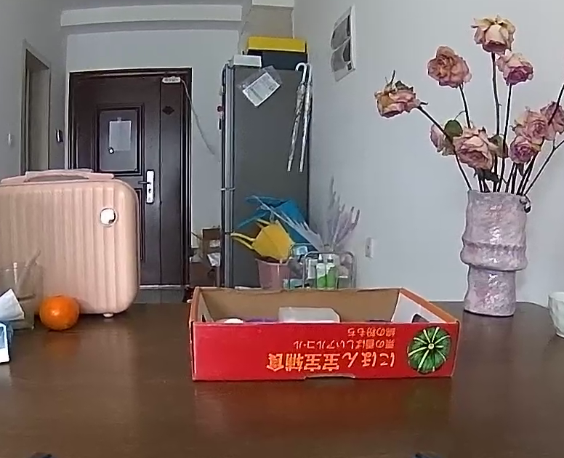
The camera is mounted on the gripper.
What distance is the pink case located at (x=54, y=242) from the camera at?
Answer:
0.85m or so.
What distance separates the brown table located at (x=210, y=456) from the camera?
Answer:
About 0.42m.
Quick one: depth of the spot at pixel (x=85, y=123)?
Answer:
About 4.88m.
